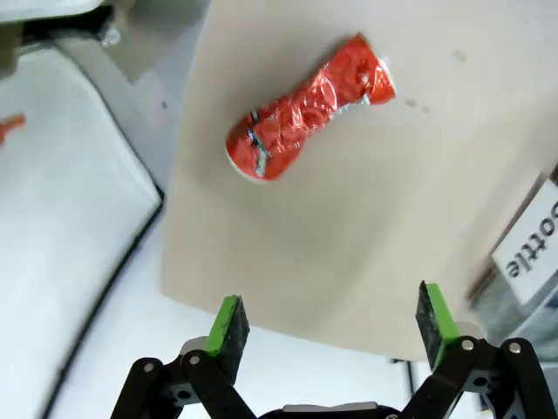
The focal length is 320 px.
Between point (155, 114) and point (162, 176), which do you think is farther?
point (162, 176)

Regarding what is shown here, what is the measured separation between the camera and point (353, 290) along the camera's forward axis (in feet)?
1.12

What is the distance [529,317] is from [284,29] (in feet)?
1.12

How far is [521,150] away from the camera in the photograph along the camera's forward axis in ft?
0.76

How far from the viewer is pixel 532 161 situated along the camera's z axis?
234mm

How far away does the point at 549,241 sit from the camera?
0.22 meters

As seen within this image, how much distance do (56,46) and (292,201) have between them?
1397 millimetres

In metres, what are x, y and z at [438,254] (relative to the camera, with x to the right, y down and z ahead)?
(0.168, 0.042, 0.304)

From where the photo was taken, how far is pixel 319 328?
386 mm

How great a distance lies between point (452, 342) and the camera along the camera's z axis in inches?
3.53

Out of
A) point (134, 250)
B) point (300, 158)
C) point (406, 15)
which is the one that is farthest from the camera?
point (134, 250)

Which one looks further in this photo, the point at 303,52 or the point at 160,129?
the point at 160,129

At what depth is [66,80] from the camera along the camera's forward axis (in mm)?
1008

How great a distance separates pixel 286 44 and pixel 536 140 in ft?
0.80

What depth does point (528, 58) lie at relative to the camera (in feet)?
0.60

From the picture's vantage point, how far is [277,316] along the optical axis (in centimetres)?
37.9

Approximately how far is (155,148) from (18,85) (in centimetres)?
68.4

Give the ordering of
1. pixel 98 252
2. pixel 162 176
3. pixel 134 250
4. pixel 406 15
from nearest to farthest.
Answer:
pixel 406 15, pixel 98 252, pixel 134 250, pixel 162 176

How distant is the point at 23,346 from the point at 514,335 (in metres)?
0.83

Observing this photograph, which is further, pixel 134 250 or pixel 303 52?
pixel 134 250

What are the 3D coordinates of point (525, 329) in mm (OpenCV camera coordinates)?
(352, 165, 332)

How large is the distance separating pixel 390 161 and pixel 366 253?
101 millimetres

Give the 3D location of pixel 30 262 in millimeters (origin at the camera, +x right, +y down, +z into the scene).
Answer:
(-718, 139, 708)
